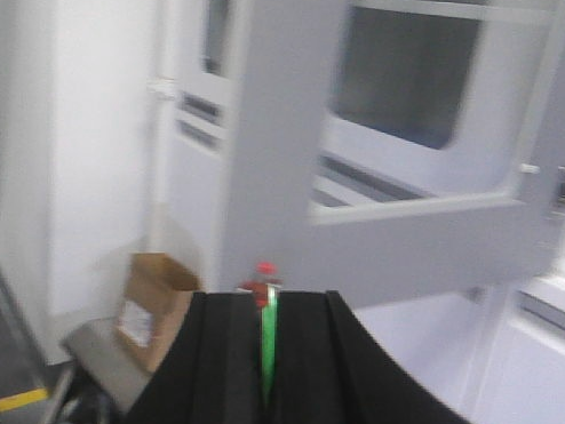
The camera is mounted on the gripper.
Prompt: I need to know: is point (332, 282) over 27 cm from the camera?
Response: yes

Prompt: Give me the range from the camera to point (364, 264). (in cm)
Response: 52.0 cm

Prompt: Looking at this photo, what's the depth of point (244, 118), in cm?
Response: 40.2 cm

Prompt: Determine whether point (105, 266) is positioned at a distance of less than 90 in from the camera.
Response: yes

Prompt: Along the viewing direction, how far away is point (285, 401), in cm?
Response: 8.8 cm

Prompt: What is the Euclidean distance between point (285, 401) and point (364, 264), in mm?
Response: 438 mm

